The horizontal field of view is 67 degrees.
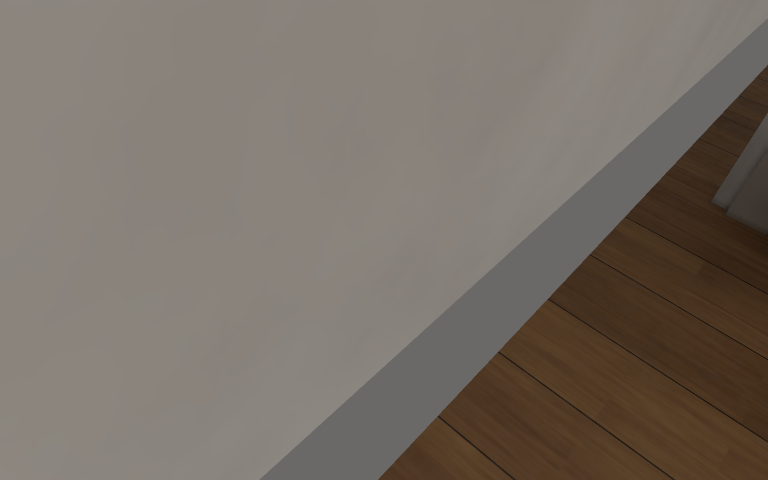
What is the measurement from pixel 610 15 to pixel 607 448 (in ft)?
6.874

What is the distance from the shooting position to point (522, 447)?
2169 millimetres

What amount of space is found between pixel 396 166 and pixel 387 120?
0.126 ft

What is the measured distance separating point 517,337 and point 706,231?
1.411m

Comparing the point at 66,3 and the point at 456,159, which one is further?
the point at 456,159

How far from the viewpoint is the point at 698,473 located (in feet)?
7.069

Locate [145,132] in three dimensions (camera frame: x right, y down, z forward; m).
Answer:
(-0.079, -0.036, 0.192)

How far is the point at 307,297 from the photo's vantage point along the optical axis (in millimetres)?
334

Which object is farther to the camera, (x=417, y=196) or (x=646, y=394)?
(x=646, y=394)

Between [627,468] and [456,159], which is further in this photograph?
[627,468]

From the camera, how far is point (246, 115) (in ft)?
0.728

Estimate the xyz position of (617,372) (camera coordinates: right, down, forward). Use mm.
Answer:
(990, 562, 2446)

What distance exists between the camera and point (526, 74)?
40.1cm

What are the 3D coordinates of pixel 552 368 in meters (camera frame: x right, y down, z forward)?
(0.711, 0.542, 2.432)

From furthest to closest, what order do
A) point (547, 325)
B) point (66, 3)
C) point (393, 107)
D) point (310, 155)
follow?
point (547, 325), point (393, 107), point (310, 155), point (66, 3)

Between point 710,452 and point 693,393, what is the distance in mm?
258

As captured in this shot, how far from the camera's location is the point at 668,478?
2131mm

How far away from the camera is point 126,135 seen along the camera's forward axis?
18.7 cm

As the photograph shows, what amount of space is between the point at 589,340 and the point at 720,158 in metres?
1.925

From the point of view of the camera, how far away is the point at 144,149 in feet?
0.639

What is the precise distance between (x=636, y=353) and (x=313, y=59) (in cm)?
262.0

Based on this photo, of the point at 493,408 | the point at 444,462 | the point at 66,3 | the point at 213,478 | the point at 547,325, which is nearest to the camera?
the point at 66,3

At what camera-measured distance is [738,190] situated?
320.5cm
